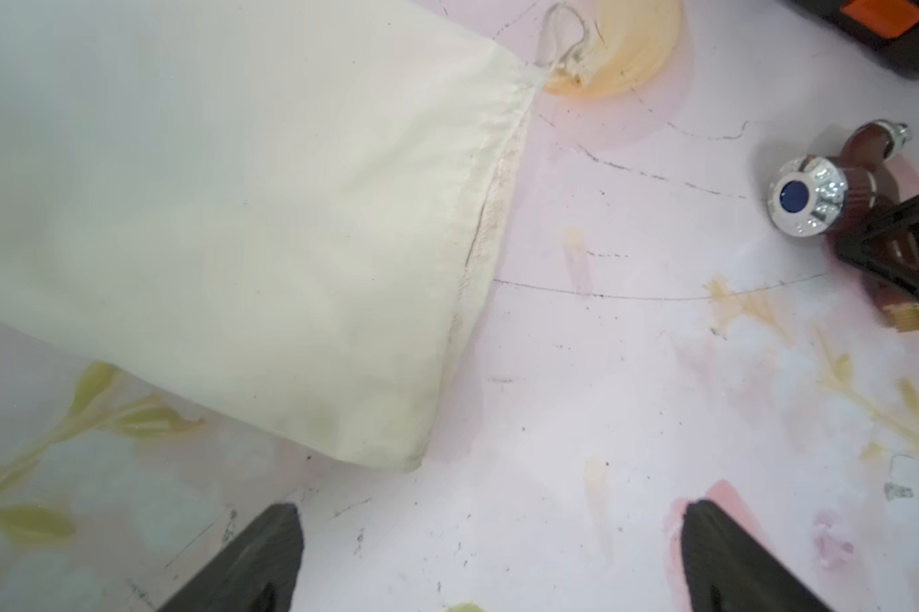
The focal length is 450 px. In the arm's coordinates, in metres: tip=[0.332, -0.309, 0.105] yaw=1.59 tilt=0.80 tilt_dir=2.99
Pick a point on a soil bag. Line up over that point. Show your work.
Soil bag: pixel (172, 161)
Where the gripper would land: (453, 481)
Gap right in the picture ≈ -0.125 m
Gap up in the picture ≈ 0.121 m
Picture right, in the arm's axes = (cos(yaw), sin(yaw)) = (cos(1.59), sin(1.59)) = (-0.019, 1.000)
Picture up, in the arm's axes = (-sin(yaw), cos(yaw)) = (-1.000, -0.019)
Move = gap right × picture right + gap up × picture up = -0.125 × (-0.019, 1.000) + 0.121 × (-1.000, -0.019) = (-0.119, -0.127) m
Goal = tip + move = (0.332, -0.309) + (-0.119, -0.127) = (0.213, -0.436) m
Length of the move = √((-0.119)² + (-0.127)²) = 0.174 m
Lined up already (within 0.02 m)? 0.174 ≥ 0.02, so no
